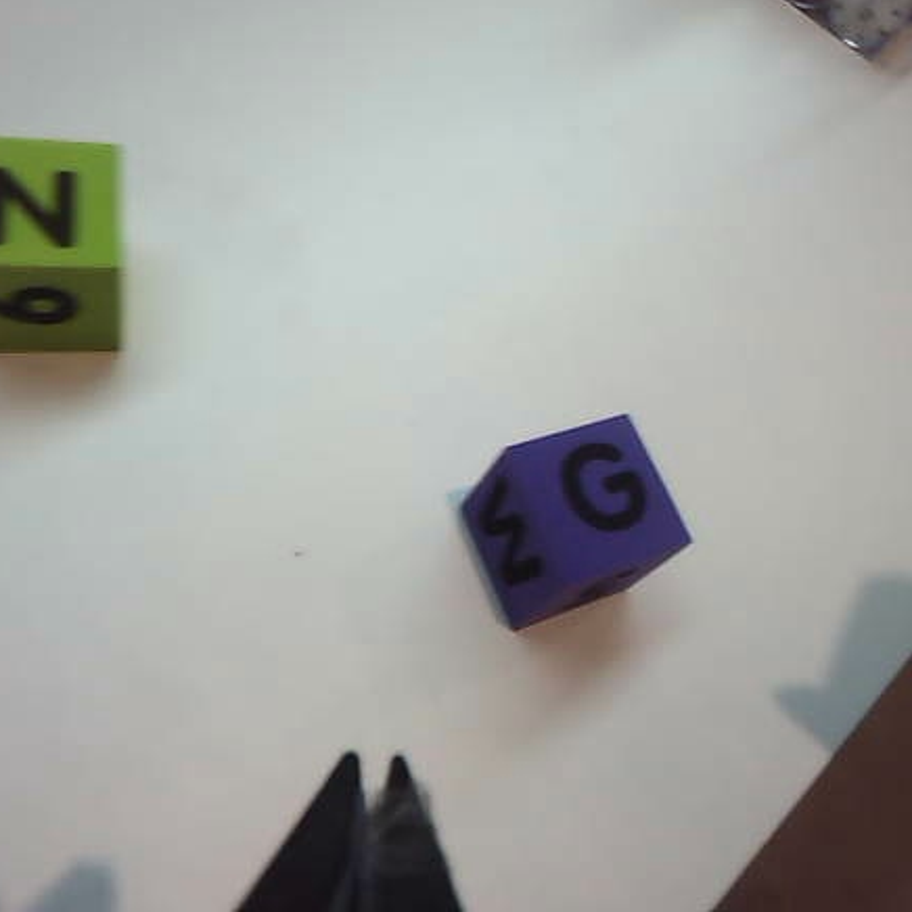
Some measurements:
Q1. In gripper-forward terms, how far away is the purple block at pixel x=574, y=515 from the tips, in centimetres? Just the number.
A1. 18.6

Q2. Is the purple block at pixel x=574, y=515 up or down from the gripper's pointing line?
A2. down

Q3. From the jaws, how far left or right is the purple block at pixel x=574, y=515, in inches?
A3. right: 1.7

